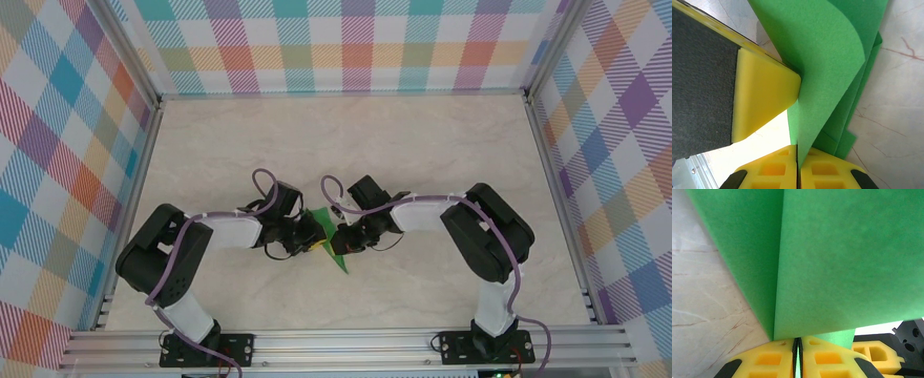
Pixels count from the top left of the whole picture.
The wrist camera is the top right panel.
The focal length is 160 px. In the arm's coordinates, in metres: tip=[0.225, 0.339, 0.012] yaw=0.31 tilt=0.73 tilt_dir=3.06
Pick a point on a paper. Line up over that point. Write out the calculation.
Paper: pixel (829, 59)
Spot straight below the gripper: (802, 150)
Error right in the picture: about 0.023 m
Error up in the picture: about 0.053 m
Picture right, in the arm's axes = (cos(yaw), sin(yaw)) = (cos(0.31), sin(0.31)) = (0.952, 0.305)
Picture up, in the arm's axes = (-sin(yaw), cos(yaw)) = (-0.305, 0.952)
Move = error right * picture right + error up * picture up = 0.023 * (0.952, 0.305) + 0.053 * (-0.305, 0.952) = (0.006, 0.057) m
Goal = tip + move = (0.225, 0.339) + (0.006, 0.057) = (0.231, 0.396) m
Distance to move = sqrt(0.006^2 + 0.057^2) = 0.057 m
Already lined up (within 0.02 m)? 0.057 >= 0.02, so no
